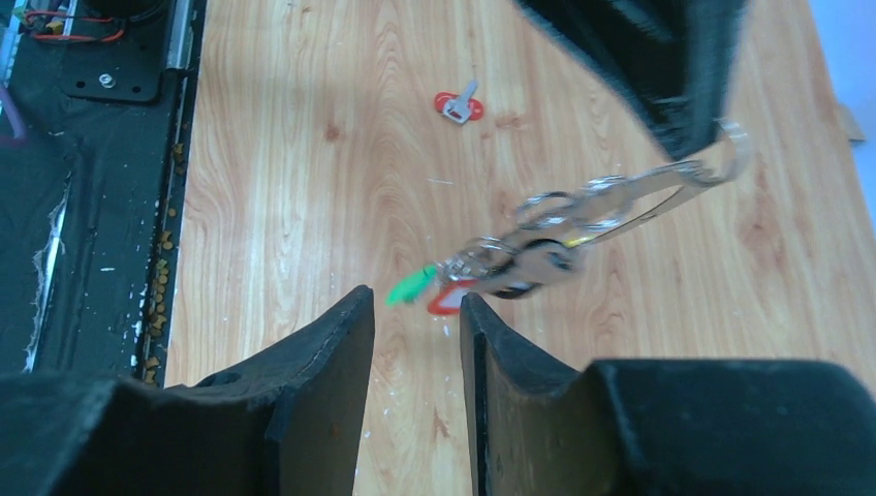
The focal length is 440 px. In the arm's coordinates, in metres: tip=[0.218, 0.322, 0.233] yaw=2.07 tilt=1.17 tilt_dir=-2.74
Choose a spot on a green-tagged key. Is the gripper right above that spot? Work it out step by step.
Green-tagged key: pixel (411, 293)
Spot straight below the gripper: (364, 342)
Error right in the picture ≈ 0.038 m
Error up in the picture ≈ 0.040 m
Picture right, in the arm's axes = (cos(yaw), sin(yaw)) = (cos(2.07), sin(2.07)) = (-0.479, 0.878)
Picture up, in the arm's axes = (-sin(yaw), cos(yaw)) = (-0.878, -0.479)
Move = error right × picture right + error up × picture up = 0.038 × (-0.479, 0.878) + 0.040 × (-0.878, -0.479) = (-0.053, 0.014) m
New position = tip + move = (0.218, 0.322) + (-0.053, 0.014) = (0.165, 0.336) m
Distance to move = √((-0.053)² + 0.014²) = 0.055 m
Lined up (within 0.02 m)? 0.055 ≥ 0.02, so no
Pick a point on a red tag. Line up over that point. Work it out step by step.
Red tag: pixel (442, 97)
Spot straight below the gripper: (364, 342)
Error right in the picture ≈ 0.063 m
Error up in the picture ≈ 0.226 m
Picture right, in the arm's axes = (cos(yaw), sin(yaw)) = (cos(2.07), sin(2.07)) = (-0.479, 0.878)
Picture up, in the arm's axes = (-sin(yaw), cos(yaw)) = (-0.878, -0.479)
Move = error right × picture right + error up × picture up = 0.063 × (-0.479, 0.878) + 0.226 × (-0.878, -0.479) = (-0.229, -0.053) m
New position = tip + move = (0.218, 0.322) + (-0.229, -0.053) = (-0.011, 0.269) m
Distance to move = √((-0.229)² + (-0.053)²) = 0.235 m
Lined up to begin with (within 0.02 m)? 0.235 ≥ 0.02, so no
